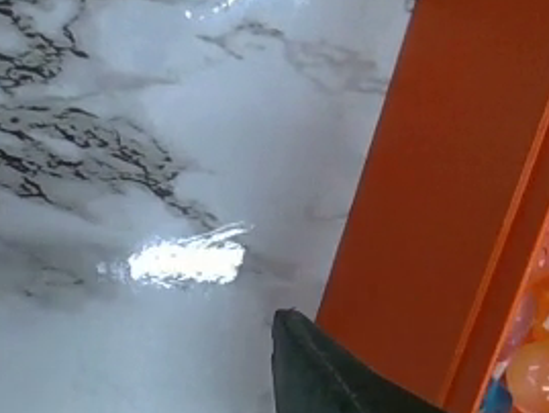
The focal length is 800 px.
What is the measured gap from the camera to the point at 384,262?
183mm

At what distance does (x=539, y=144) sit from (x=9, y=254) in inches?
4.40

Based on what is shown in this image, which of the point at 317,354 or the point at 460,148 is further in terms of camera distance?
the point at 460,148

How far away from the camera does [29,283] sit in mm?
179

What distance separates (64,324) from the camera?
185 mm

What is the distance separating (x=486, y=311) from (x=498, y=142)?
32mm

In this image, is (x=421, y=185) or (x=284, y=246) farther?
(x=284, y=246)

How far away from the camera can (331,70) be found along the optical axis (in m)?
0.193

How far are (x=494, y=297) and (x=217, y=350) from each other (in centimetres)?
7.8

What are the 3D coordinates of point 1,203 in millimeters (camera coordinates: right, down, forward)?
(-61, -1, 171)

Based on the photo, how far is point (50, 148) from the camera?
0.566 ft

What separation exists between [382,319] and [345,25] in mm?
68

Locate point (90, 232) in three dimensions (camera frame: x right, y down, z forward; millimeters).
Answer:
(-42, 6, 181)

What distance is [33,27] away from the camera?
164 mm

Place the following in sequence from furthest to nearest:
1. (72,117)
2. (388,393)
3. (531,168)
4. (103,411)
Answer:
(103,411) → (72,117) → (531,168) → (388,393)

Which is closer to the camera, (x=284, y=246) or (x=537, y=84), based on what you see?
(x=537, y=84)

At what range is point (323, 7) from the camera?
18.8cm

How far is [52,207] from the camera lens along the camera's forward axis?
0.578 feet

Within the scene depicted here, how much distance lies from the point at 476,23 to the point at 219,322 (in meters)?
0.091

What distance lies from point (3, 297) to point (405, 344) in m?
0.090

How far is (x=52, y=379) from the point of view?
18.8 cm

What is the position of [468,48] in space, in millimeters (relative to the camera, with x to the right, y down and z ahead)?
(39, -32, 173)

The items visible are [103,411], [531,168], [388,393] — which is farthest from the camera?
[103,411]
